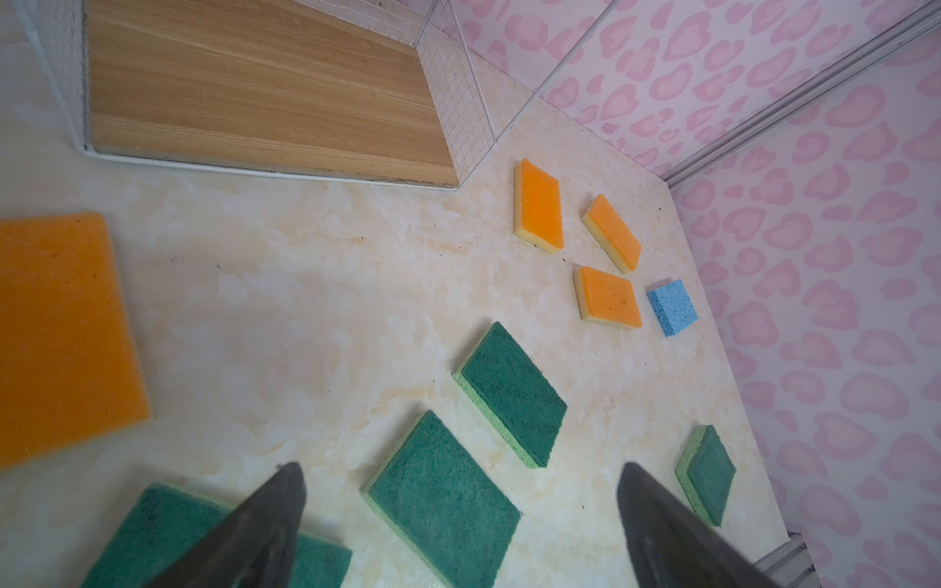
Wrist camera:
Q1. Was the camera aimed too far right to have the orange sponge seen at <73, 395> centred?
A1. yes

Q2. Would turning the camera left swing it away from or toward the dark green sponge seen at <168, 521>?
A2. toward

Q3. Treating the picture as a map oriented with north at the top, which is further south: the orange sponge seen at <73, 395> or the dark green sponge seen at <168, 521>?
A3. the dark green sponge

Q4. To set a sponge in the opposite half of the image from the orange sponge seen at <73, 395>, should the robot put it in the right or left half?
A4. right

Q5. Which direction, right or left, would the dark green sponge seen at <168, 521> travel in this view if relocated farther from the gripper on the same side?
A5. left

